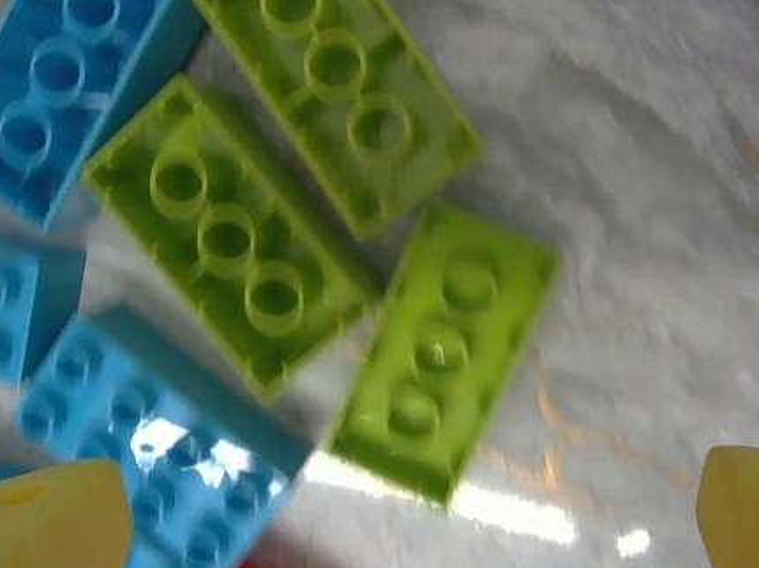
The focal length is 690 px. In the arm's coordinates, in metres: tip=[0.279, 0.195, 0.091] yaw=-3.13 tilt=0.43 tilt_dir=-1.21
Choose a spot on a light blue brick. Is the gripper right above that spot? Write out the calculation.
Light blue brick: pixel (103, 22)
Spot straight below the gripper: (453, 372)
Offset right in the picture ≈ -0.074 m
Offset up in the picture ≈ 0.079 m
Picture right, in the arm's axes = (cos(yaw), sin(yaw)) = (cos(-3.13), sin(-3.13)) = (-1.000, -0.012)
Picture up, in the arm's axes = (-sin(yaw), cos(yaw)) = (0.012, -1.000)
Move = offset right × picture right + offset up × picture up = -0.074 × (-1.000, -0.012) + 0.079 × (0.012, -1.000) = (0.075, -0.078) m
Target = tip + move = (0.279, 0.195) + (0.075, -0.078) = (0.354, 0.117) m
Length of the move = √(0.075² + (-0.078)²) = 0.108 m
Lined up (within 0.02 m)? 0.108 ≥ 0.02, so no
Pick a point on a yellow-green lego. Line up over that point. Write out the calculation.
Yellow-green lego: pixel (193, 179)
Spot straight below the gripper: (453, 372)
Offset right in the picture ≈ -0.055 m
Offset up in the picture ≈ 0.044 m
Picture right, in the arm's axes = (cos(yaw), sin(yaw)) = (cos(-3.13), sin(-3.13)) = (-1.000, -0.012)
Picture up, in the arm's axes = (-sin(yaw), cos(yaw)) = (0.012, -1.000)
Move = offset right × picture right + offset up × picture up = -0.055 × (-1.000, -0.012) + 0.044 × (0.012, -1.000) = (0.056, -0.043) m
Target = tip + move = (0.279, 0.195) + (0.056, -0.043) = (0.335, 0.152) m
Length of the move = √(0.056² + (-0.043)²) = 0.071 m
Lined up already (within 0.02 m)? 0.071 ≥ 0.02, so no
